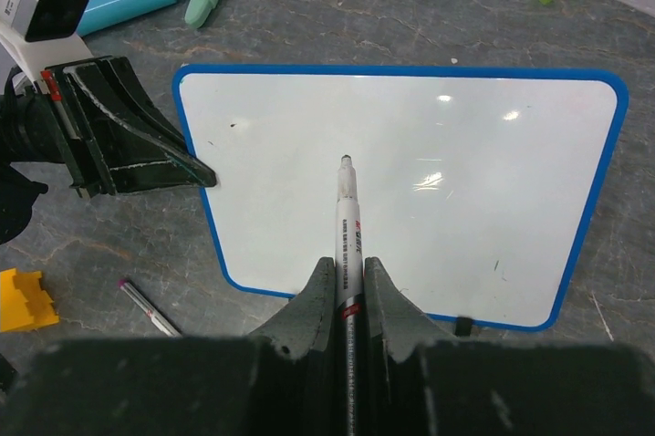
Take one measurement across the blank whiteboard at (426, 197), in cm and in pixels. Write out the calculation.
True span ≈ 29.0 cm
Edge pixels: (202, 193), (595, 200)
Span in pixels = √((595 - 202)² + (200 - 193)²) = 393 px
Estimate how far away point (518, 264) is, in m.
0.29
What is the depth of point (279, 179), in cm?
30.1
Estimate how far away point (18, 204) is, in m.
0.33
